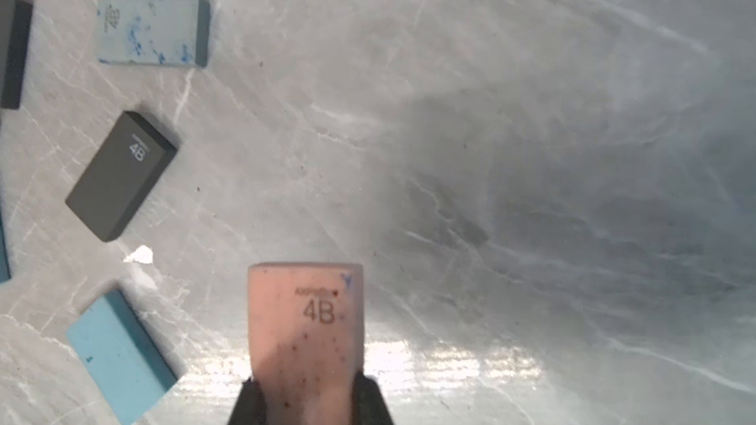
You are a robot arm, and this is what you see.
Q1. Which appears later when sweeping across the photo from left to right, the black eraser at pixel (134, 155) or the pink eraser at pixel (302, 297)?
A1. the pink eraser

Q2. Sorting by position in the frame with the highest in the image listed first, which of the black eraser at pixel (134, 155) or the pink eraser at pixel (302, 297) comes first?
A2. the black eraser

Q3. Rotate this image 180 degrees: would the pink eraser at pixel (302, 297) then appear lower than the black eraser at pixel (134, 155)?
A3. no

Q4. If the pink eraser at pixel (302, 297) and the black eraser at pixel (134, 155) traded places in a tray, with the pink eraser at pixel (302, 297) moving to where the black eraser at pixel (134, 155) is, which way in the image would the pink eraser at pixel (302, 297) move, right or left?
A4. left

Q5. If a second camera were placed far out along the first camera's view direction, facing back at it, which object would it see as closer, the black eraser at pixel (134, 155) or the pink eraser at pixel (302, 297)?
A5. the black eraser

